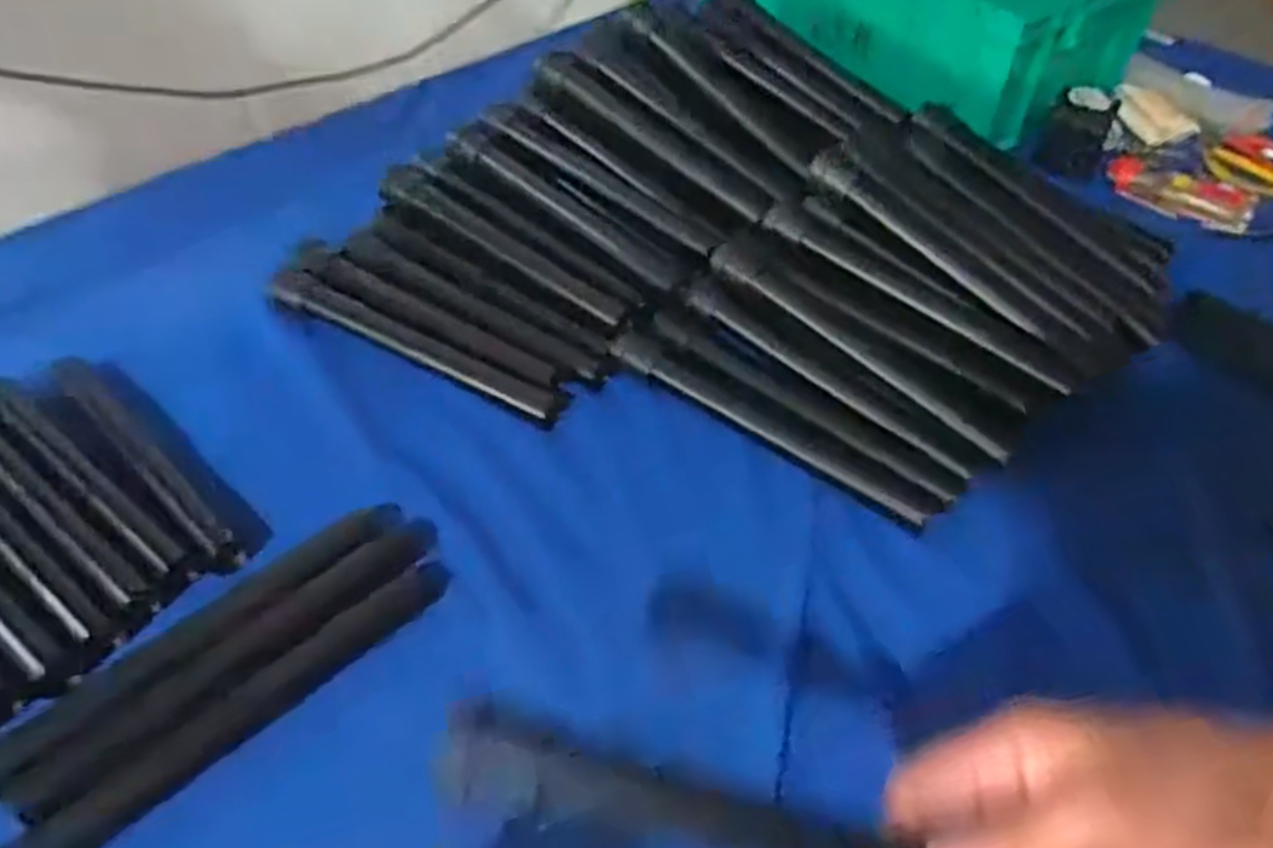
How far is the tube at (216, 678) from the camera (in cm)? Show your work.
Endpoints: (3, 804), (413, 520)
Actual span ≈ 26.7 cm
Apparent span = √((413 − 3)² + (804 − 520)²) = 499 px
Focal length ≈ 900 px
Distance = focal length × actual span ÷ apparent span = 900 × 26.7 ÷ 499 = 48.2 cm
